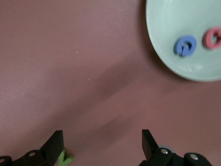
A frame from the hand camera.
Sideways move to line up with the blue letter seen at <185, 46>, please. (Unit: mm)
About 126 mm right, I think.
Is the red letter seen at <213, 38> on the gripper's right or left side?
I'm going with right.
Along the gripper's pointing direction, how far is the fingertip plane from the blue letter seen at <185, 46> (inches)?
Approx. 2.1 in.
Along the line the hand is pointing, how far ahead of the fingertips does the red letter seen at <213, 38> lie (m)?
0.058 m or so.
